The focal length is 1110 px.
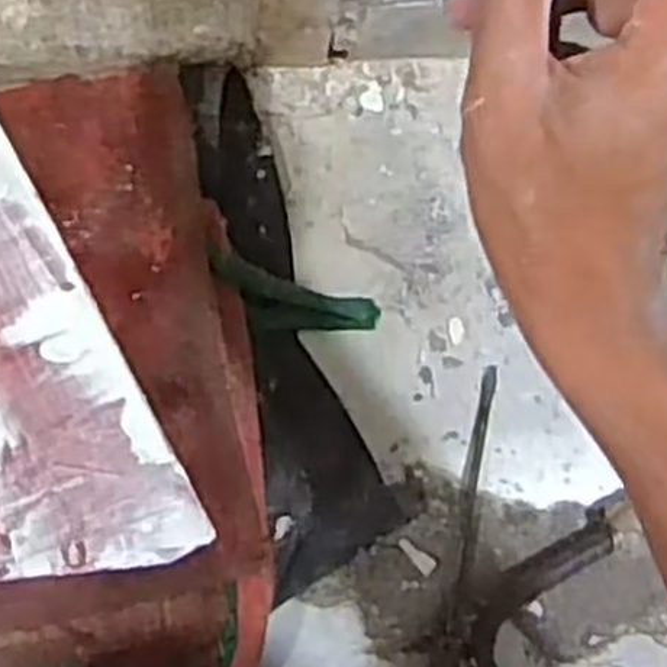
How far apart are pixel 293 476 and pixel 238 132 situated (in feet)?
0.61

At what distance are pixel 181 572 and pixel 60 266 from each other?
0.23 metres

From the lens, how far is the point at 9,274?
0.39m

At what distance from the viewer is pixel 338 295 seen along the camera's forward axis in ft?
1.98

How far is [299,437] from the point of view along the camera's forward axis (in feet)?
1.91

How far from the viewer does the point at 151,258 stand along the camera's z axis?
0.56m

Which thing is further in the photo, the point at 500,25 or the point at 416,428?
the point at 416,428

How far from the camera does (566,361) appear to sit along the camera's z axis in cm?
32.7

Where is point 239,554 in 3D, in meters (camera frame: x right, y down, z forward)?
(-0.047, 0.112, 0.557)

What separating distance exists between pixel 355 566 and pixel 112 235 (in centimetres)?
21.4

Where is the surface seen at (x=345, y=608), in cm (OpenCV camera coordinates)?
(0.7, 14.8, 58.9)

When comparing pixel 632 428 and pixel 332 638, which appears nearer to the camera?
pixel 632 428

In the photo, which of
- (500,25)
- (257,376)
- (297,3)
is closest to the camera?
(500,25)

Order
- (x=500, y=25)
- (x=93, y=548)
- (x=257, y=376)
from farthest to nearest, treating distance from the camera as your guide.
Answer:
(x=257, y=376) > (x=93, y=548) > (x=500, y=25)

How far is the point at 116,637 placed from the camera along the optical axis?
0.56 m

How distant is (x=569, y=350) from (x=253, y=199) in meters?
0.30

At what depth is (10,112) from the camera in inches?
22.70

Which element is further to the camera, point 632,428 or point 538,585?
point 538,585

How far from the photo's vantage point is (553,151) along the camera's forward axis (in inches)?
12.02

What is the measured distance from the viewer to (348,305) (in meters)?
0.59

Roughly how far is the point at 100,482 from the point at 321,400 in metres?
0.22

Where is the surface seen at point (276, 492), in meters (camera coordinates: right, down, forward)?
(-0.030, 0.084, 0.579)

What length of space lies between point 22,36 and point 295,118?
0.14 m
